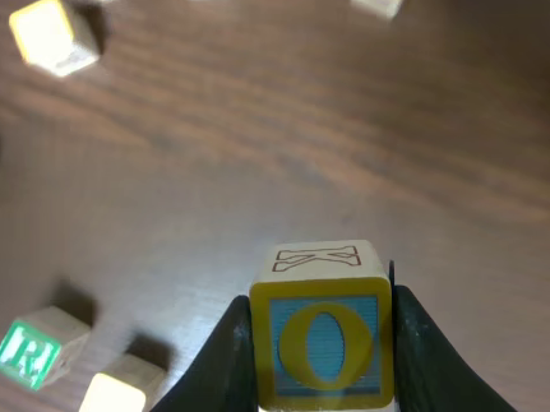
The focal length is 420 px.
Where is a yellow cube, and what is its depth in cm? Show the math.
Position in the image: (55, 41)
Edges: (21, 53), (85, 22)
Apparent size = √((85 − 21)² + (53 − 22)²) = 71 px
Actual size ≈ 4.0 cm
Distance = focal length × actual size ÷ apparent size = 420 × 4.0 ÷ 71 = 23.7 cm
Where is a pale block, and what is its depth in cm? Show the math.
Position in the image: (47, 336)
Edges: (10, 329), (72, 365)
Apparent size = √((72 − 10)² + (365 − 329)²) = 72 px
Actual size ≈ 4.0 cm
Distance = focal length × actual size ÷ apparent size = 420 × 4.0 ÷ 72 = 23.3 cm
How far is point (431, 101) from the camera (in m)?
0.250
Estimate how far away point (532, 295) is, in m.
0.239
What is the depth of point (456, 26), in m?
0.253
